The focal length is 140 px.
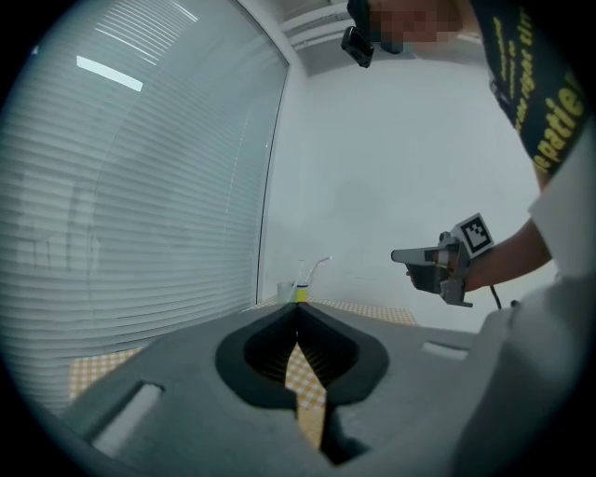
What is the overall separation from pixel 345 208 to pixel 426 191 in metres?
0.42

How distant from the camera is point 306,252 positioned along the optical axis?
0.79 metres

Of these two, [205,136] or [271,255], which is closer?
[205,136]

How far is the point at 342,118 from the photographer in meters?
0.74

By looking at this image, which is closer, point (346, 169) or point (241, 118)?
point (241, 118)

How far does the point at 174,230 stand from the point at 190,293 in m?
0.19

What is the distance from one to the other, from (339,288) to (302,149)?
2.860ft

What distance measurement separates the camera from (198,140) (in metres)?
0.32

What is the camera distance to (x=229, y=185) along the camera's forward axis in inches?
17.47

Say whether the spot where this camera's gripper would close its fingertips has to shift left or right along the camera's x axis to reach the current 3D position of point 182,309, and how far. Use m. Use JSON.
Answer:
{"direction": "left", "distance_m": 0.333}

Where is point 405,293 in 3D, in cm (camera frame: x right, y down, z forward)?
(50.5, 27.2, 53.8)

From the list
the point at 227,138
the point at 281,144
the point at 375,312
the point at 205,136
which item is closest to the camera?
the point at 205,136

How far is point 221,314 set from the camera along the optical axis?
1.377 feet

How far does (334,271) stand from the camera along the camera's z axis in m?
0.71

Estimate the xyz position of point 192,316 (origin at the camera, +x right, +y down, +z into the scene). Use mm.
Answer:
(-315, 240, 327)

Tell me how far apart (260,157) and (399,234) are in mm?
727

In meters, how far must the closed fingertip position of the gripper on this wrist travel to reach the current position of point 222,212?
0.43

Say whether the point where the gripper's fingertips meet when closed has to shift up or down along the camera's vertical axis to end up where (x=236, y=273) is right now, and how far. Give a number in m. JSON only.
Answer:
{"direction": "down", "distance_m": 0.085}

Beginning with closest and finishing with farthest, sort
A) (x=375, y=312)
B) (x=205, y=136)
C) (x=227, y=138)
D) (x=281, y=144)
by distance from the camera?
(x=205, y=136) < (x=227, y=138) < (x=375, y=312) < (x=281, y=144)

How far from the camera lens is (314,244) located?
769 mm

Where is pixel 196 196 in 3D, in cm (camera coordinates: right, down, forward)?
(-29.1, -11.5, 34.5)

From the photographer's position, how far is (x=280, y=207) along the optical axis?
0.66m

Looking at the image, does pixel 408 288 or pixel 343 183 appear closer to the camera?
pixel 408 288

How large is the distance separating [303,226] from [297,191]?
0.21 meters

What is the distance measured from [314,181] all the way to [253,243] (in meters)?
0.51

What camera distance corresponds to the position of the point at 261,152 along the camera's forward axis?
0.56 m

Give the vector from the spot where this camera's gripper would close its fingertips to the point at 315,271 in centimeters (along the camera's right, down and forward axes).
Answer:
(8.6, 14.1, 64.3)
